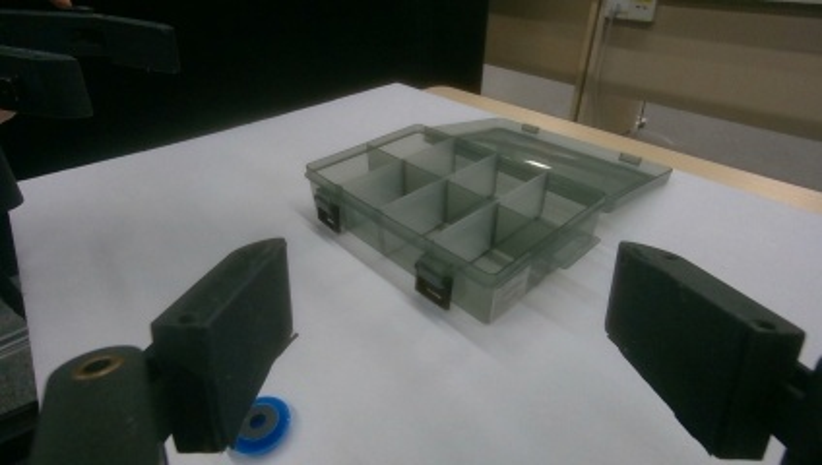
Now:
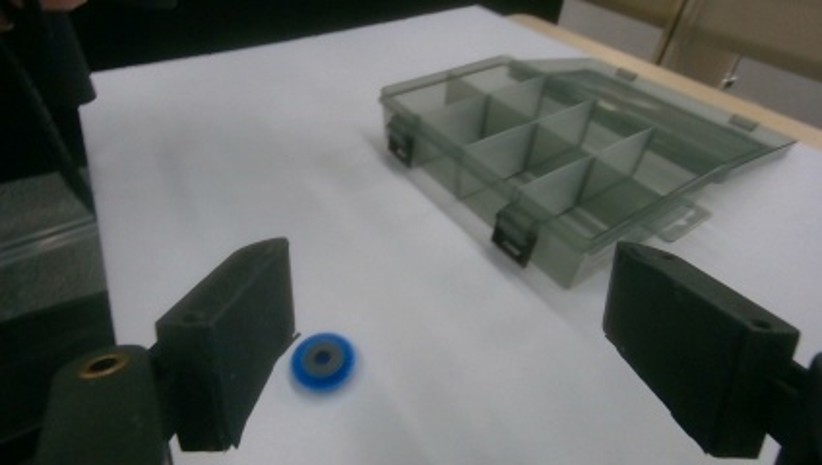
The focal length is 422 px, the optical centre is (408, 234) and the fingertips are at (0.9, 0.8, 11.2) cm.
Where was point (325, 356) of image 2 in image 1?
[261, 420]
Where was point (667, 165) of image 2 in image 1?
[565, 202]
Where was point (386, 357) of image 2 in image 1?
[322, 410]
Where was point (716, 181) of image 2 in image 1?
[605, 210]
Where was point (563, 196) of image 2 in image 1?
[477, 241]
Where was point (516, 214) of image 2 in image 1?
[432, 261]
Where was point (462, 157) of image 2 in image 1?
[380, 218]
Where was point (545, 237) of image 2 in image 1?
[460, 278]
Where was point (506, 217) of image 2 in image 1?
[424, 266]
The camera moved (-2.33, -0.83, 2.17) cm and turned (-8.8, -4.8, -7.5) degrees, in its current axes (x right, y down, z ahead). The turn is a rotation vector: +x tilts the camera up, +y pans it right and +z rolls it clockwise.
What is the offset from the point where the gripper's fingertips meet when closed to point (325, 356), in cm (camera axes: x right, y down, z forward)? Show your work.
Same point in image 1: (261, 420)
Lens distortion: small
Without the rotation = (261, 420) rotated by (8.8, 4.8, 7.5) degrees = (289, 327)
Parallax in x = 289 − 325 = -36 px
Pixels from centre = 289 − 408 = -119 px
Depth = (focal length × move right − pixels from centre × move ahead) / parallax = (422 × (-2.33) − (-119) × 2.17) / (-36) = (-983.26 − (-258.23)) / (-36) = -725.03 / (-36) = 20.1 cm
Right of the camera = (x − centre x) × depth / focal length = (325 − 408) × 20.1 / 422 = -4.0 cm
Down from the camera = (y − centre y) × depth / focal length = (356 − 234) × 20.1 / 422 = 5.8 cm
Offset = (right, down, depth) − fingertips = (-4.0, 5.8, 20.1) − (0.9, 0.8, 11.2) = (-4.9, 5.0, 8.9) cm
Would closing now pinch that exact spot? no
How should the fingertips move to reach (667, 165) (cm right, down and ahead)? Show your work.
Same point in image 1: (565, 202)
Lens distortion: small
Without the rotation = (565, 202) rotated by (8.8, 4.8, 7.5) degrees = (618, 158)
Parallax in x = 618 − 667 = -49 px
Pixels from centre = 618 − 408 = 210 px
Depth = (focal length × move right − pixels from centre × move ahead) / parallax = (422 × (-2.33) − 210 × 2.17) / (-49) = (-983.26 − 455.7) / (-49) = -1438.96 / (-49) = 29.4 cm
Right of the camera ≈ 18.2 cm
Down from the camera ≈ -4.8 cm
Offset = (right, down, depth) − fingertips = (18.2, -4.8, 29.4) − (0.9, 0.8, 11.2) = (17.3, -5.6, 18.2) cm
Would closing now pinch that exact spot? no
